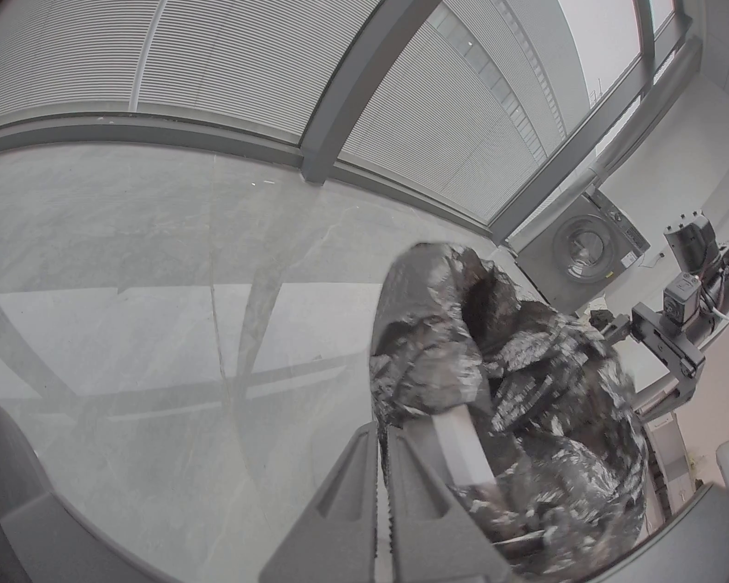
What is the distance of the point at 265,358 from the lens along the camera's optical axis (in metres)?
0.301

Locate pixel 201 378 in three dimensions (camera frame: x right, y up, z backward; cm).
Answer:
(-19.2, -10.0, -24.0)

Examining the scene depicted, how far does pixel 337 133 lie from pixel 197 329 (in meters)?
0.615

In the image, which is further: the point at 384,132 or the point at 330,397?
the point at 384,132

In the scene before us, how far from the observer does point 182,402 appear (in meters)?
0.212

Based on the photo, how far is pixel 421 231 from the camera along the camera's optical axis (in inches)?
35.77

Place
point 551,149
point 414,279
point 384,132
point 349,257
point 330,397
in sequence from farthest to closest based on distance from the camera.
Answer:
point 551,149
point 384,132
point 349,257
point 330,397
point 414,279

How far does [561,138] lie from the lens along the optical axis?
110.3 centimetres

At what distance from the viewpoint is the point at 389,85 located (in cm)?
64.5

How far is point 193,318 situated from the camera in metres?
0.279

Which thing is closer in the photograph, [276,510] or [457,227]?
[276,510]

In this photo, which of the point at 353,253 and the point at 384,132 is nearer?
the point at 353,253

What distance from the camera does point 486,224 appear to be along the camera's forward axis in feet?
5.349

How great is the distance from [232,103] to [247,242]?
0.501 meters

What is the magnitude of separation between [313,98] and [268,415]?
83.8 cm

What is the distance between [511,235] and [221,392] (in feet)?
7.158

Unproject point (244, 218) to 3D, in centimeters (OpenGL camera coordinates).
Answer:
(-24.4, 14.9, -45.2)

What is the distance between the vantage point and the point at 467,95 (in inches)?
29.34

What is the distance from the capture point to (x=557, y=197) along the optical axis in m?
1.479

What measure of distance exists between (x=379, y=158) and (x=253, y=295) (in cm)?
80.7

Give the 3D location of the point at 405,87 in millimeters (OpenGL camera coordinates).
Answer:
(129, 703, -668)

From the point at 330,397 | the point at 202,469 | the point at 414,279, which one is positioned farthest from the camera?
the point at 330,397

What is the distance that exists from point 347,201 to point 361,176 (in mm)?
187
